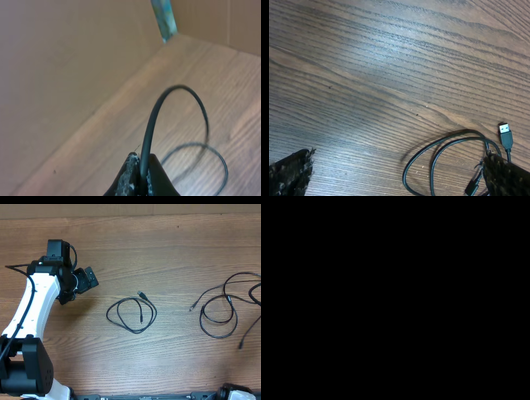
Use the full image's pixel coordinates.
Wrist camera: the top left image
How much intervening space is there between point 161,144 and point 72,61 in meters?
0.321

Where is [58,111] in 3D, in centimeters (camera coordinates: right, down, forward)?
(-20.7, 4.0, 52.7)

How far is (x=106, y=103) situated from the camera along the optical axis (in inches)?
24.16

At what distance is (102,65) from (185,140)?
0.321 meters

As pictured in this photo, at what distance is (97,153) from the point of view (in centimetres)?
51.7

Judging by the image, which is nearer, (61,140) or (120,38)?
(120,38)

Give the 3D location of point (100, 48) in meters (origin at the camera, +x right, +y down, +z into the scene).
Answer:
(-0.085, -0.142, 0.511)

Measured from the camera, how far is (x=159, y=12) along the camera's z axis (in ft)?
1.911

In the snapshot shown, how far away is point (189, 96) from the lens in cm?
49.0

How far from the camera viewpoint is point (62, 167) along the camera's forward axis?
543mm

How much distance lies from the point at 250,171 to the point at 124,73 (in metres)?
0.442

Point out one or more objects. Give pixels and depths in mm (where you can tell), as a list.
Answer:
- brown cardboard wall [56,71]: 471 mm
- cable [151,121]

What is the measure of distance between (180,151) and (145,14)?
0.419 m

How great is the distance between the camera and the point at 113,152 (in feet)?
1.624

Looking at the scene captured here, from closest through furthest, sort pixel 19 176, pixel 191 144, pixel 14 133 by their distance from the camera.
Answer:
pixel 191 144
pixel 14 133
pixel 19 176

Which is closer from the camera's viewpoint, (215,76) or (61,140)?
(215,76)

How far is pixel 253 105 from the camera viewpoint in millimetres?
400

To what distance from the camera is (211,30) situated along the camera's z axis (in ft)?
1.760
